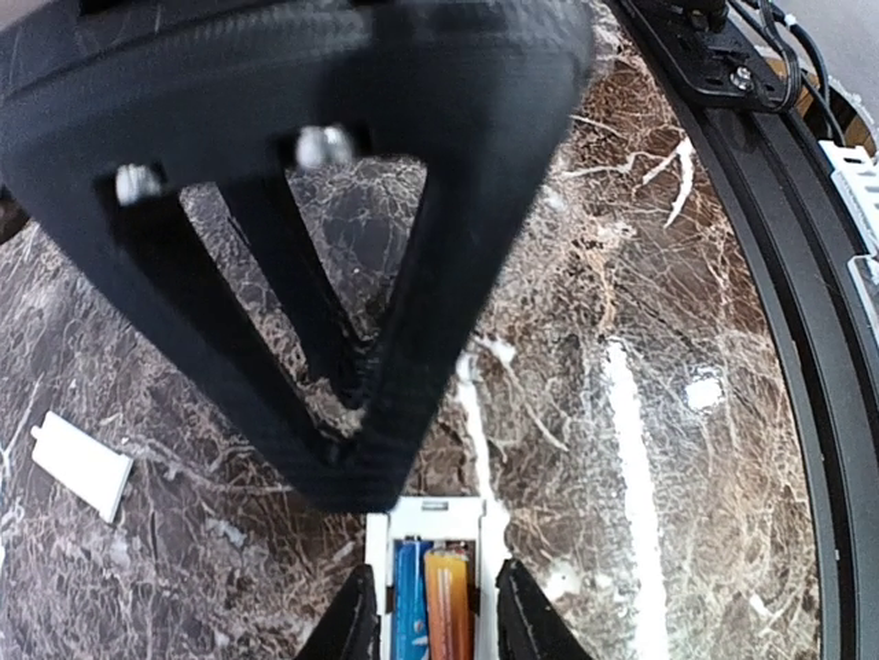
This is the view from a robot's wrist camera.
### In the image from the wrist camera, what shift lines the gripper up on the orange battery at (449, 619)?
Right: 0.3cm / down: 1.8cm.

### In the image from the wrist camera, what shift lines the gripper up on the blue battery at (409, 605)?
Left: 0.7cm / down: 1.8cm.

